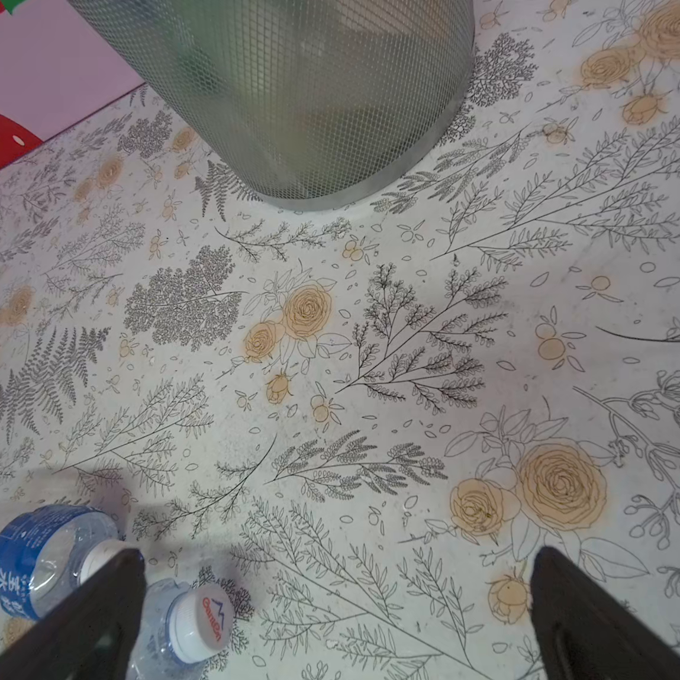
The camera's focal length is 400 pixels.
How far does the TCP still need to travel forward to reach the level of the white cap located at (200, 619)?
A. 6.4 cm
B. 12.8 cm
A
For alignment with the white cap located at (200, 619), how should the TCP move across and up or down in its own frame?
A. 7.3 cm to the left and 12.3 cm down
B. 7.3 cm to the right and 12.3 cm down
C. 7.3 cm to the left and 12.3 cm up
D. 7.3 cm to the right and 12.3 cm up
A
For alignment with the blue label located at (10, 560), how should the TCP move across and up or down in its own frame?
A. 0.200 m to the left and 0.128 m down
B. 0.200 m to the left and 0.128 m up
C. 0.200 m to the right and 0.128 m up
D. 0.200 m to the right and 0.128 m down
A
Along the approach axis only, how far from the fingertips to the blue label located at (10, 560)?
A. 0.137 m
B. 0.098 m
B
